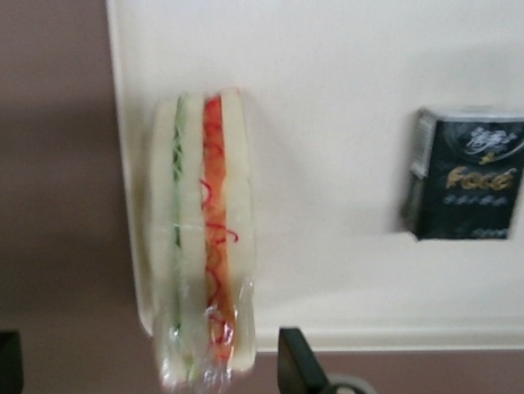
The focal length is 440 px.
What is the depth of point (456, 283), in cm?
29.4
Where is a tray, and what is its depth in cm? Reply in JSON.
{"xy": [352, 35], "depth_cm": 23.9}
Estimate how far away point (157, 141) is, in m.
0.211
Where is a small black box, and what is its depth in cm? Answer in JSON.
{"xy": [471, 189], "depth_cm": 24.1}
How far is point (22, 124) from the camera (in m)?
0.263
